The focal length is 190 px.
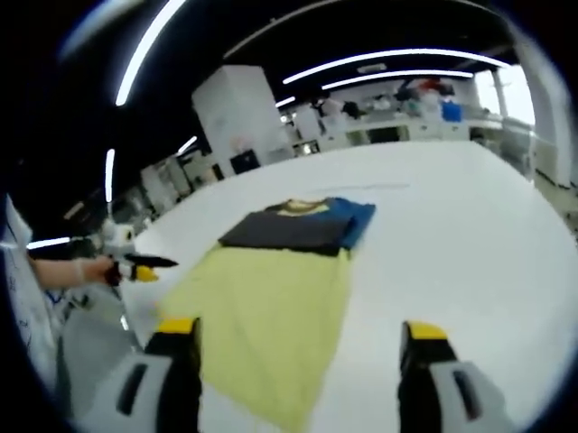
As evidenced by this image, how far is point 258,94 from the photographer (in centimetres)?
254.5

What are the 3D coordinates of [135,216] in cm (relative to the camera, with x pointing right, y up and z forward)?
(-479.1, 45.9, 404.2)

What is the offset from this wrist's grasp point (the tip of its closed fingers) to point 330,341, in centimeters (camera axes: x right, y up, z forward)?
(2.3, -5.7, 4.3)

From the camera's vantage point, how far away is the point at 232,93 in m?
2.182

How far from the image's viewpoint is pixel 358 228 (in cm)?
31.0

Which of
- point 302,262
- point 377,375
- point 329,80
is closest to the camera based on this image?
point 377,375

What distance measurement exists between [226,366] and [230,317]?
79 mm

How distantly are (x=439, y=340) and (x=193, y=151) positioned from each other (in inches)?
247.52

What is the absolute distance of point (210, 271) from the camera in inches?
14.10

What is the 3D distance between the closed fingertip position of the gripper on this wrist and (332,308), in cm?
8.8

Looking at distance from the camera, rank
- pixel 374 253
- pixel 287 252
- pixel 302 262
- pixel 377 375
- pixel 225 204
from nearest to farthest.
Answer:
pixel 377 375
pixel 374 253
pixel 302 262
pixel 287 252
pixel 225 204

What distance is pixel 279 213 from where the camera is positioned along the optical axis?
481 mm

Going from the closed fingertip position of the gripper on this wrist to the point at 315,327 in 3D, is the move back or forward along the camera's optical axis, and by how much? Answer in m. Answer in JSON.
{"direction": "forward", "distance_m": 0.063}

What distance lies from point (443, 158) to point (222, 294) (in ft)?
2.528

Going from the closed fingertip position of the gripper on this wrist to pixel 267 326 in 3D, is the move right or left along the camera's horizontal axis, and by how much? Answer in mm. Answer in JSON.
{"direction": "left", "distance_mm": 48}

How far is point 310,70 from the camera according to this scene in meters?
3.470

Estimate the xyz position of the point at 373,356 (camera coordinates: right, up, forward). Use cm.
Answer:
(7.3, -12.0, 14.3)

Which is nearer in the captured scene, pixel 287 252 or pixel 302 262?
pixel 302 262

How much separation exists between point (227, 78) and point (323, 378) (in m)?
3.340

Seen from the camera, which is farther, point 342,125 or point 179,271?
point 342,125

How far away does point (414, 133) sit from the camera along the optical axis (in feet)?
5.428

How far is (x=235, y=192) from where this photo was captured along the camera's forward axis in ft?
3.003

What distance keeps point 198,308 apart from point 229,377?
152 mm

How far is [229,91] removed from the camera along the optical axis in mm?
2172

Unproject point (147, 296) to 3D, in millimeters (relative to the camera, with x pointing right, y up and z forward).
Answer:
(-388, -165, 356)

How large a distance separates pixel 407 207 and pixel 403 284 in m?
0.191

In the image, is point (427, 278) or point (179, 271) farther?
point (179, 271)
